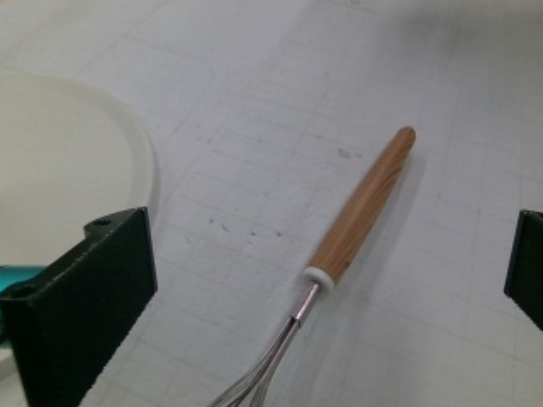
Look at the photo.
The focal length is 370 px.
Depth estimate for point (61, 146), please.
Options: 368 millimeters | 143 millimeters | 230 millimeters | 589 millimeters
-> 230 millimeters
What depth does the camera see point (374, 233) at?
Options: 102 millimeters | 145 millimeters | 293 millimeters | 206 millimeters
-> 206 millimeters
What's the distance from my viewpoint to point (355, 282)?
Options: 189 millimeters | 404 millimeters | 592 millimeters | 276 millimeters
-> 189 millimeters
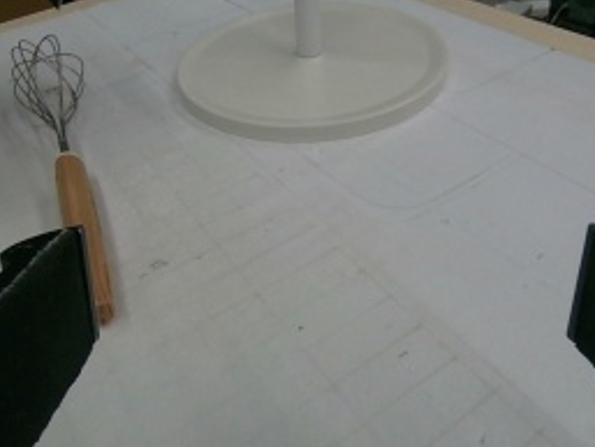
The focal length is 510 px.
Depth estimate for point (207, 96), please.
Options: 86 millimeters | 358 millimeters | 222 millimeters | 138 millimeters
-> 358 millimeters
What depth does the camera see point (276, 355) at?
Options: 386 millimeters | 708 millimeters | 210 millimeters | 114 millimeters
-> 210 millimeters
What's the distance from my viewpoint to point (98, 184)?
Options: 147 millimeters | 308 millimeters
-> 308 millimeters
